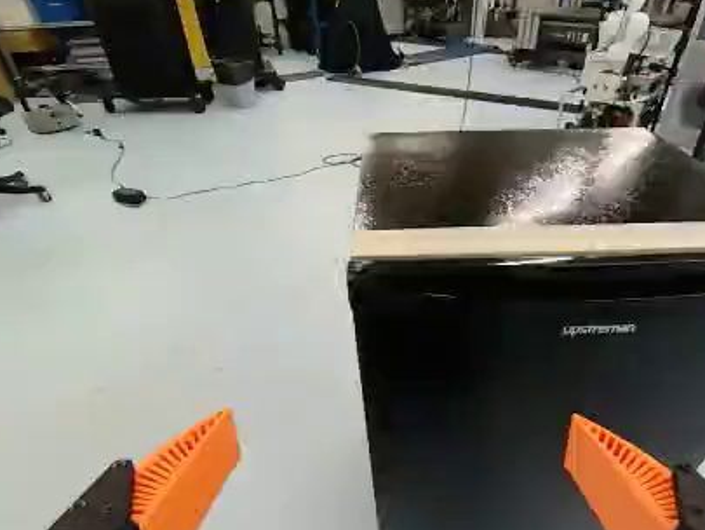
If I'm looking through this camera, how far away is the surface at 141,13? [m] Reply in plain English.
Roughly 4.22 metres.
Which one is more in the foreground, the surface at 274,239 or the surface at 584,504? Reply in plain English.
The closer one is the surface at 584,504.
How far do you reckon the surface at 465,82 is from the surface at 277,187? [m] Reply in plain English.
The distance is about 3.51 metres.
